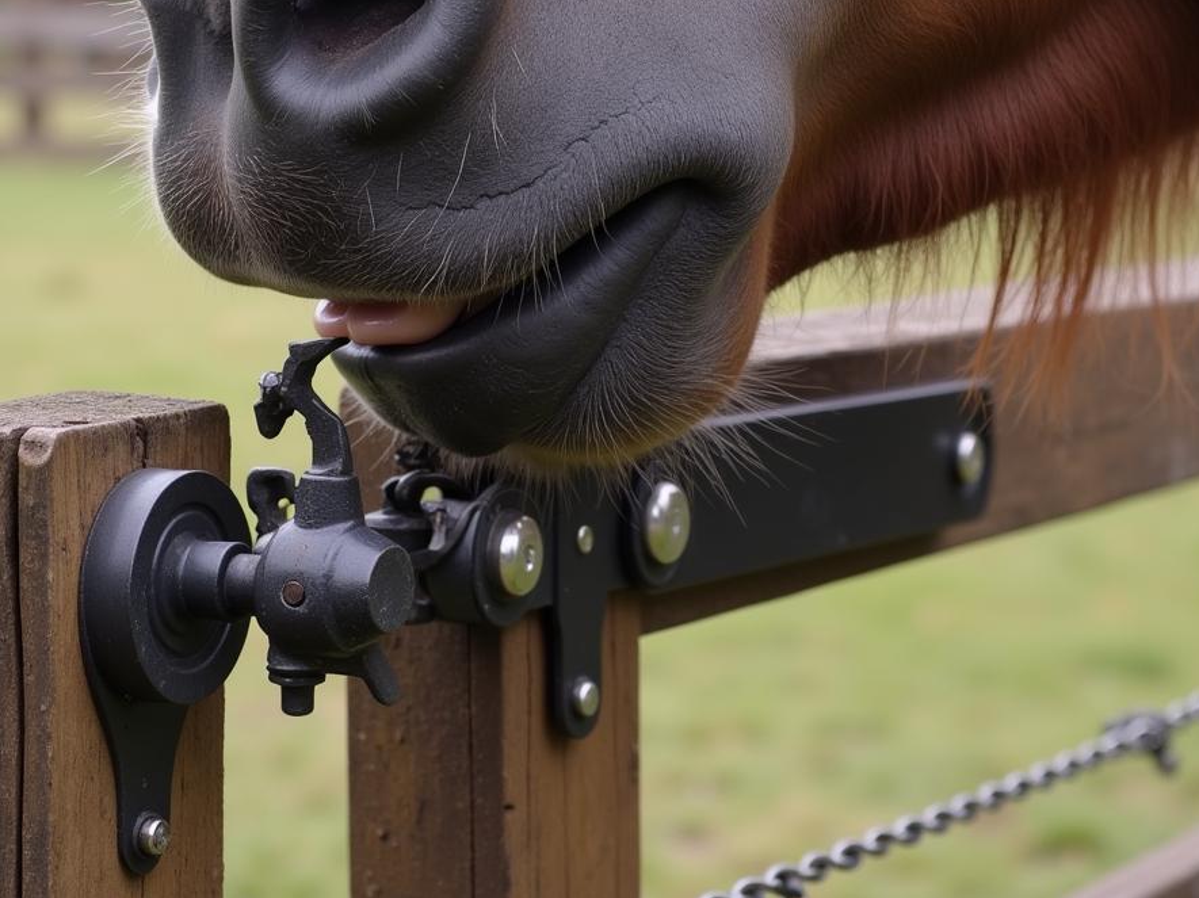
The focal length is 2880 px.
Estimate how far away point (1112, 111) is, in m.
0.844
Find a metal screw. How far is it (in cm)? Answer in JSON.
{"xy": [667, 522], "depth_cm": 77.1}
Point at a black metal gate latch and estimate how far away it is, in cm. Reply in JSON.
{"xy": [468, 554], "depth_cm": 70.2}
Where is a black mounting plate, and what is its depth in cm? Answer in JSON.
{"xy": [748, 511], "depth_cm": 81.9}
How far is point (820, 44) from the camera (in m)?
0.729
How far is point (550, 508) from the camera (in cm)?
73.4
